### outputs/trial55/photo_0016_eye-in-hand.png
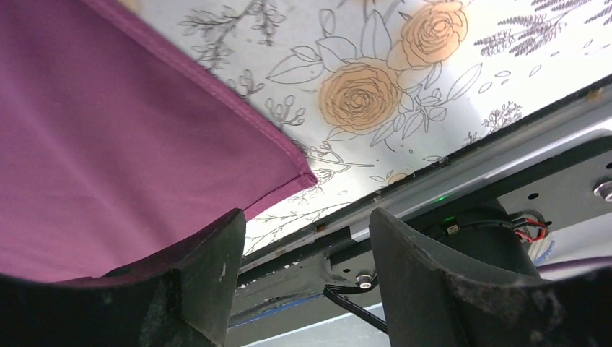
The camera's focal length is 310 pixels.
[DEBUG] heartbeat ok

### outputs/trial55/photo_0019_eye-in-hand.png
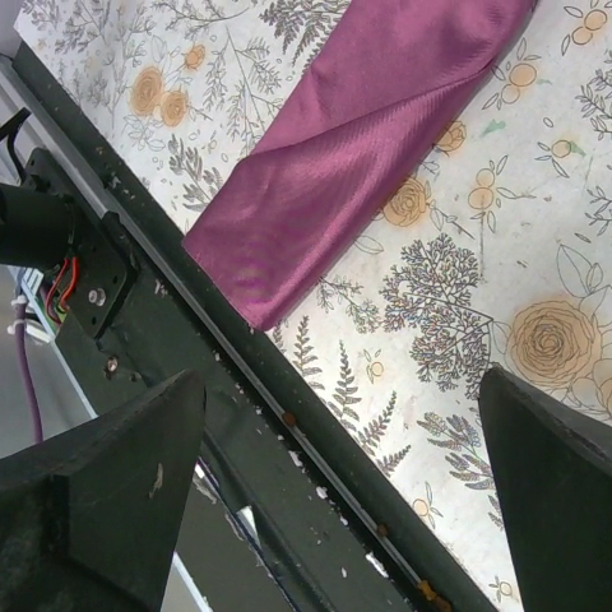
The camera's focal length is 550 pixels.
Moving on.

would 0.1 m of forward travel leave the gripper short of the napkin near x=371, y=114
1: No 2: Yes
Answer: 2
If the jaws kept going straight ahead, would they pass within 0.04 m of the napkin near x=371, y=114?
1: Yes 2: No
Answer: 1
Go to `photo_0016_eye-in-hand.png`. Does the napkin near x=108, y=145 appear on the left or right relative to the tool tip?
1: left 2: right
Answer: 1
